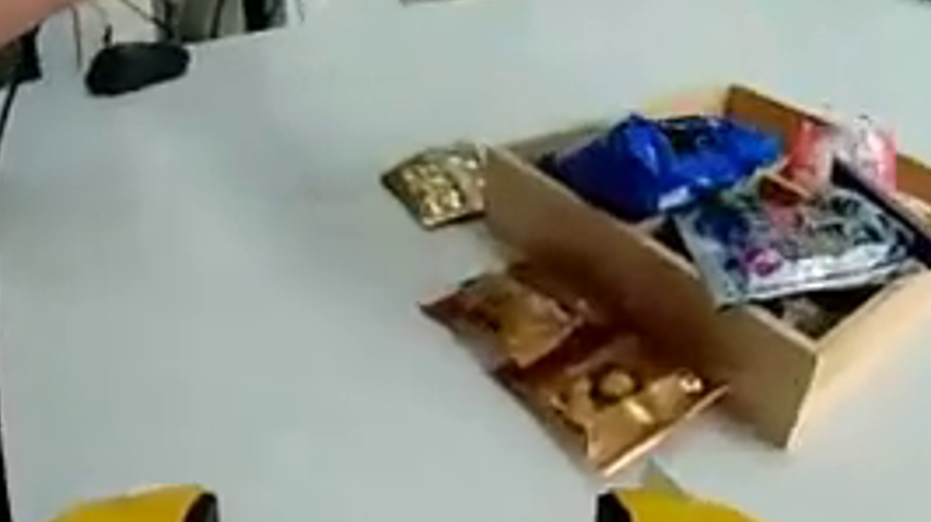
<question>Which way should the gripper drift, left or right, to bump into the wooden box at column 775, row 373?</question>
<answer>Right</answer>
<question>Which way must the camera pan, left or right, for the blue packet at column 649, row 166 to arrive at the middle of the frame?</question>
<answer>Right</answer>
